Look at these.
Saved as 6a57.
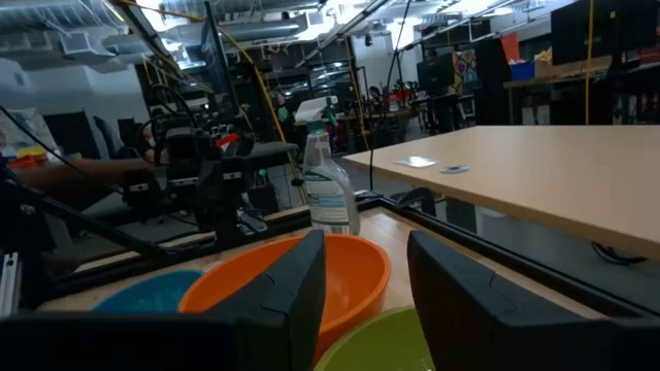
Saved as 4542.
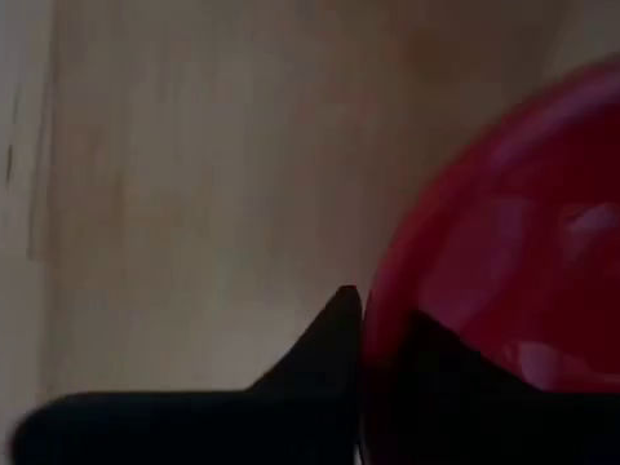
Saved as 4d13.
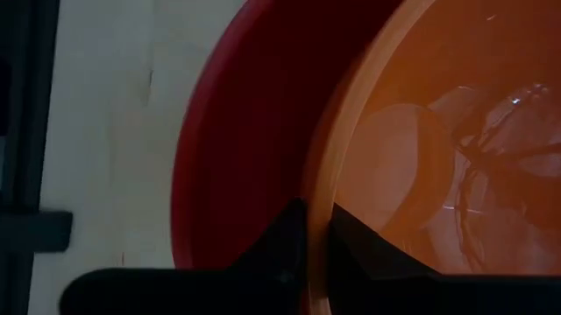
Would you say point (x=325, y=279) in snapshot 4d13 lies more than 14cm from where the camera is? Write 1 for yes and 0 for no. 0
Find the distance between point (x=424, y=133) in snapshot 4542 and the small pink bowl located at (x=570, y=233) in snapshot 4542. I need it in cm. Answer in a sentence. Going straight from point (x=424, y=133) in snapshot 4542 to the small pink bowl located at (x=570, y=233) in snapshot 4542 covers 5.0cm.
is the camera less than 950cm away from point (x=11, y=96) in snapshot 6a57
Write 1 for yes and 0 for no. 1
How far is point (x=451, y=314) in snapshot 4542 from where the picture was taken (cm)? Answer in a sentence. Looking through the camera, point (x=451, y=314) in snapshot 4542 is about 10.7cm away.
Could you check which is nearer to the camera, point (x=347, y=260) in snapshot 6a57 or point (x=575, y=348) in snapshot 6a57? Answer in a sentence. Of point (x=347, y=260) in snapshot 6a57 and point (x=575, y=348) in snapshot 6a57, the camera is closer to point (x=575, y=348) in snapshot 6a57.
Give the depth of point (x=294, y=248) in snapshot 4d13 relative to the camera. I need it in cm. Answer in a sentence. Point (x=294, y=248) in snapshot 4d13 has a depth from the camera of 6.4cm.
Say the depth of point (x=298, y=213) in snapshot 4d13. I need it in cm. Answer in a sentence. Looking through the camera, point (x=298, y=213) in snapshot 4d13 is about 8.6cm away.
